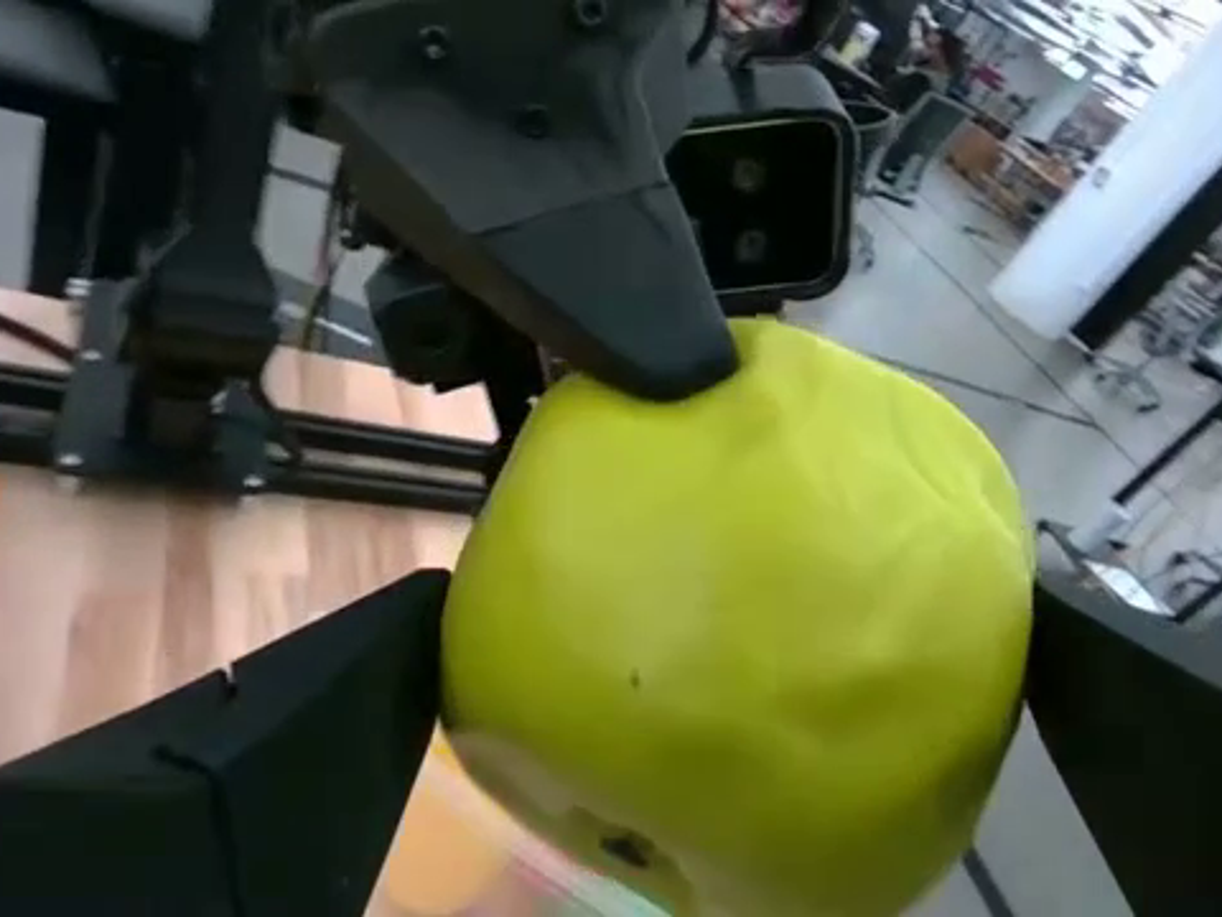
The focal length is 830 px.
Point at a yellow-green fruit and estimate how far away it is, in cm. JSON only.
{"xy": [742, 602], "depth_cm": 8.2}
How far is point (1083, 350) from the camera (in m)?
5.146
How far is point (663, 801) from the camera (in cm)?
8.1
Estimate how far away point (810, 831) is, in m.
0.081
